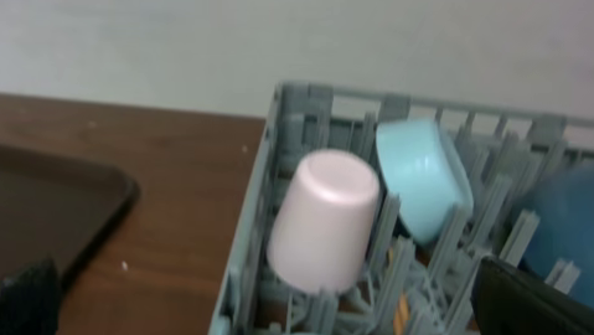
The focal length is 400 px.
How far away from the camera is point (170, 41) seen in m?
0.56

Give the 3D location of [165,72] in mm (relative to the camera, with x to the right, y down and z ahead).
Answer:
(-199, -143, 588)

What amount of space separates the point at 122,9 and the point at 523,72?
587 mm

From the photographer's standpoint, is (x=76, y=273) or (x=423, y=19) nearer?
(x=76, y=273)

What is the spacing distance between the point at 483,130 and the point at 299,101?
247 millimetres

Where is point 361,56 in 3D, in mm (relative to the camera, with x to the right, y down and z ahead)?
(93, -162, 583)

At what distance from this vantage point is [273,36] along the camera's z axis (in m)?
0.57

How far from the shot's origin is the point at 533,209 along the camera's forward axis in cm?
35.3

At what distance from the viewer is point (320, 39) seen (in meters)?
0.57

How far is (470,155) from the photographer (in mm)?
472

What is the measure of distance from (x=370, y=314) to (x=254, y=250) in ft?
0.34

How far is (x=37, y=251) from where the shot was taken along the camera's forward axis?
34.1 cm

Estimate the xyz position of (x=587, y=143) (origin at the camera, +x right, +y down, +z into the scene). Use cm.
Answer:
(36.1, -3.1, 52.2)

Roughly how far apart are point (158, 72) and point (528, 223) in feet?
1.66

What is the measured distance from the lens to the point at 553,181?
366 mm

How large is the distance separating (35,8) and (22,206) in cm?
32.0

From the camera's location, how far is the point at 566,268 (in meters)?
0.28

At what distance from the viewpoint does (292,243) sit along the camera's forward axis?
0.28m

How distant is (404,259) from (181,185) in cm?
27.3

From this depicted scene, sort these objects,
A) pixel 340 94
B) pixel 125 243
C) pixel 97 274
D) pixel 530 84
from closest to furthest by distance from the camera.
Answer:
1. pixel 97 274
2. pixel 125 243
3. pixel 340 94
4. pixel 530 84

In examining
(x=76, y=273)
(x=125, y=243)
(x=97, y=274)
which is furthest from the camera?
(x=125, y=243)

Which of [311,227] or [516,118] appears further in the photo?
[516,118]
